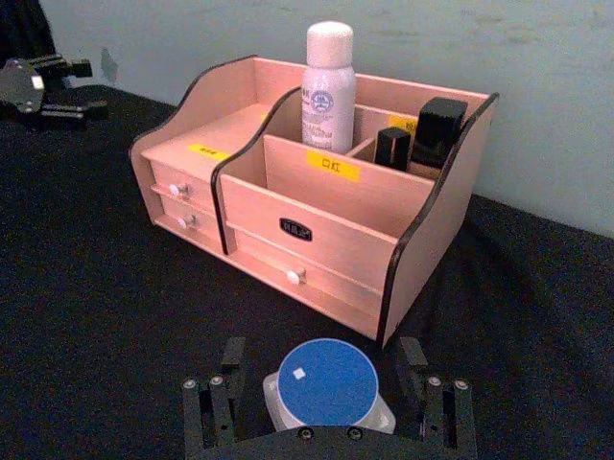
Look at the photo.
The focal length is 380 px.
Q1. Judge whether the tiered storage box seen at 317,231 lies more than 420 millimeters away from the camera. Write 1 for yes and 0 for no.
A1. 0

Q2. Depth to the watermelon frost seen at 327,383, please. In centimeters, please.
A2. Estimated at 19.9 centimeters.

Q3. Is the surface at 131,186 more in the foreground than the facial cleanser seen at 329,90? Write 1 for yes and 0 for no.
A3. 0

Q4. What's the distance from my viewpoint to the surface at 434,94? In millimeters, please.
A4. It's 339 millimeters away.

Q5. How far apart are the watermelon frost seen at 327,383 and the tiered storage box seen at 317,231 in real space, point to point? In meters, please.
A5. Around 0.110 meters, point to point.

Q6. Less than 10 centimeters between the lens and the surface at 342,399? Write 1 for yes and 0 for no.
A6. 0

